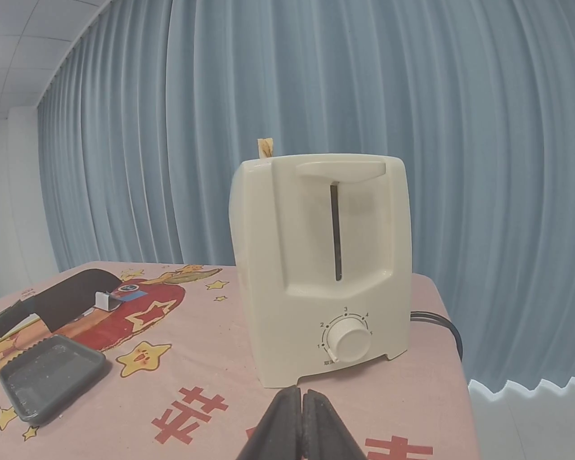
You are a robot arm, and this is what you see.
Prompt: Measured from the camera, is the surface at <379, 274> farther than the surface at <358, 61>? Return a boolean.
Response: false

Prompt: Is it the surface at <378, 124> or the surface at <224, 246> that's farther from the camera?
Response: the surface at <224, 246>

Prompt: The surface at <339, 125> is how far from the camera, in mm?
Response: 827 mm

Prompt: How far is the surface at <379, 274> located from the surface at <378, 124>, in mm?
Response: 774 mm

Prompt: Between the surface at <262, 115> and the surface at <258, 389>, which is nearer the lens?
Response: the surface at <258, 389>

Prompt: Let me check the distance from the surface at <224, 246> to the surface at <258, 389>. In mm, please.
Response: 1027 mm

